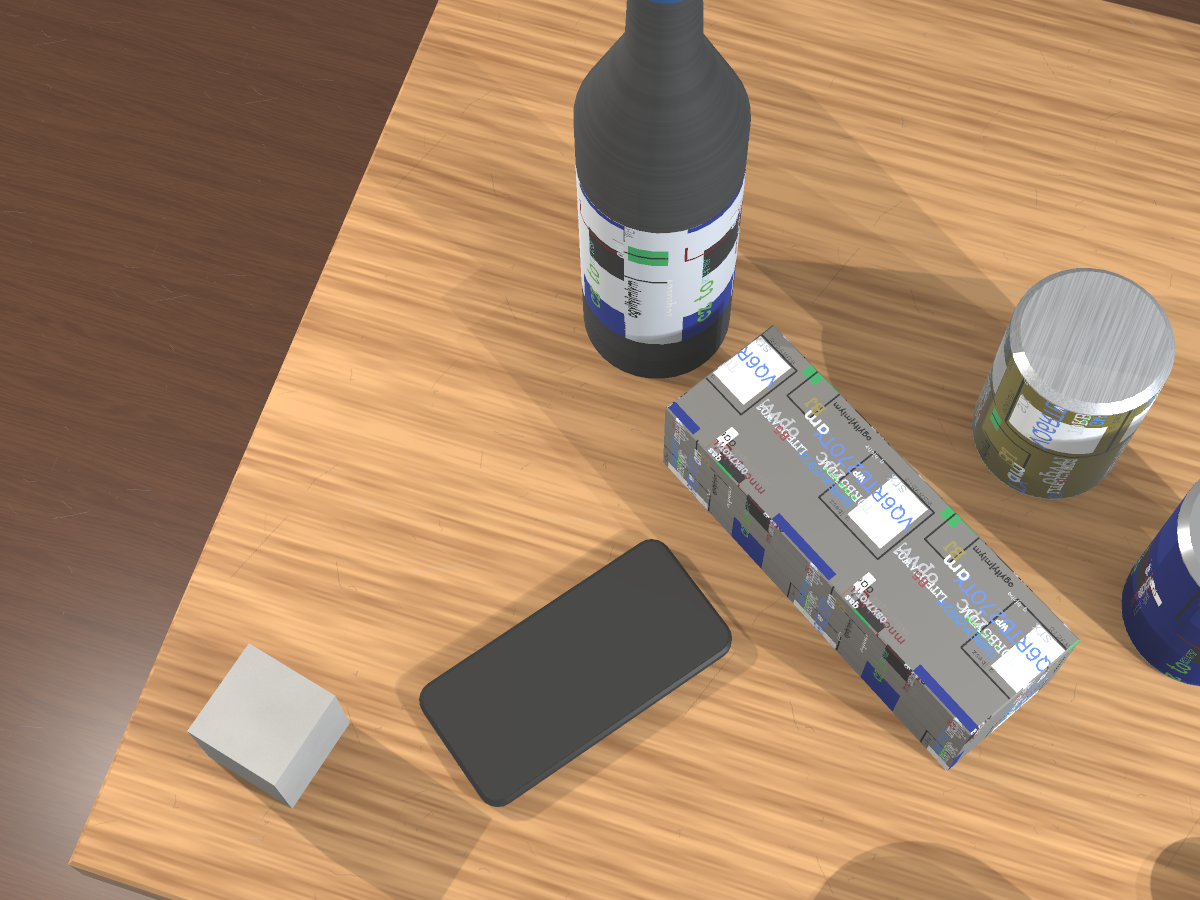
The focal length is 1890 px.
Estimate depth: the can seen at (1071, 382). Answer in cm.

about 83.9 cm

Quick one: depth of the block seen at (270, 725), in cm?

about 84.7 cm

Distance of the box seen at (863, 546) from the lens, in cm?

about 85.5 cm

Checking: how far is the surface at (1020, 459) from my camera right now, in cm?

about 90.2 cm

